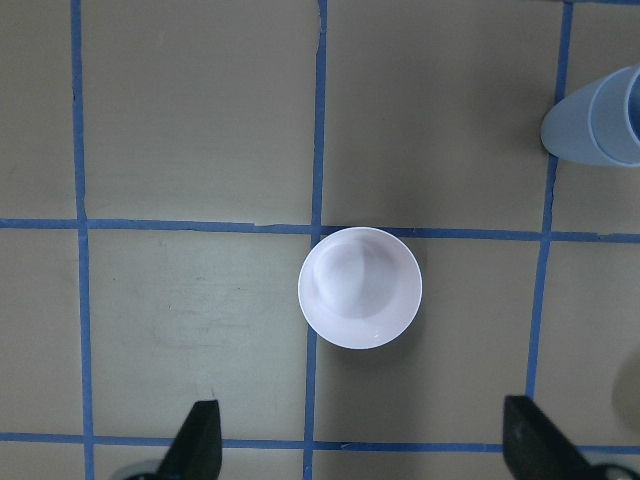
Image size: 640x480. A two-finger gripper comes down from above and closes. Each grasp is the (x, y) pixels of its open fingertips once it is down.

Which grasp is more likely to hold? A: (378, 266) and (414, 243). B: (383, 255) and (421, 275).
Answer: A

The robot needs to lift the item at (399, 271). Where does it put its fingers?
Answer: [[354, 311], [358, 352]]

